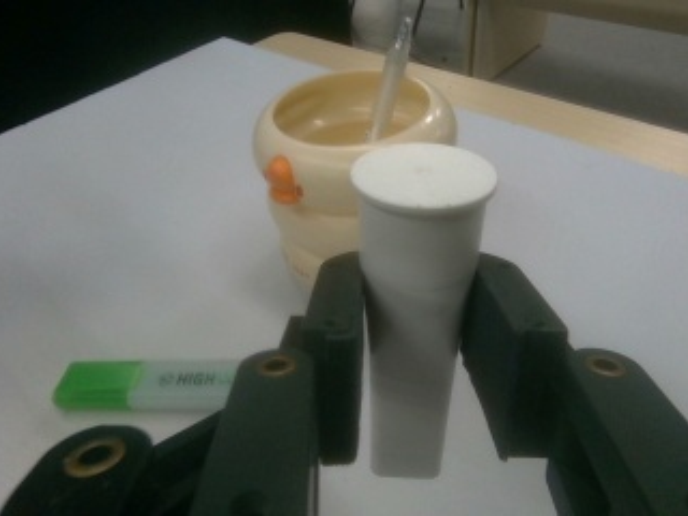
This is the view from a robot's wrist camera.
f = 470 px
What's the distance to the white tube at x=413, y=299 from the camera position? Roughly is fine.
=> 0.08 m.
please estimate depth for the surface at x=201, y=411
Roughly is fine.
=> 0.23 m.
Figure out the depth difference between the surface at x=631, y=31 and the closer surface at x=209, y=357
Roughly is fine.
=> 1.91 m.
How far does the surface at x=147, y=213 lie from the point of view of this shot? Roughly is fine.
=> 0.35 m.
